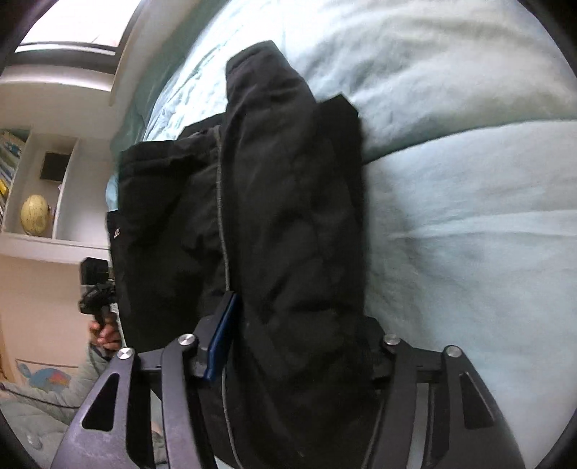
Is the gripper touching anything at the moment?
Its black fingers are at a bunched-up piece of dark fabric and appear to be touching it.
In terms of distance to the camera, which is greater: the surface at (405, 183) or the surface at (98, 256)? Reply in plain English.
Comparing the surface at (98, 256) and the surface at (405, 183), the more distant object is the surface at (98, 256).
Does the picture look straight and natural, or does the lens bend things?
The lens gives a very wide, curved view that bends the room toward the edges.
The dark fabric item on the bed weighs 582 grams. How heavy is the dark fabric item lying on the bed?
582 grams
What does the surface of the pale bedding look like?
It looks soft and wrinkled, with creases and puckered lines running across it.
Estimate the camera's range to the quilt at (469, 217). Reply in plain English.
The estimated depth of the quilt at (469, 217) from the camera is 72 mm.
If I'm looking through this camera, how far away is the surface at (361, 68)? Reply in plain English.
From where the picture was taken, the surface at (361, 68) is about 107 mm away.
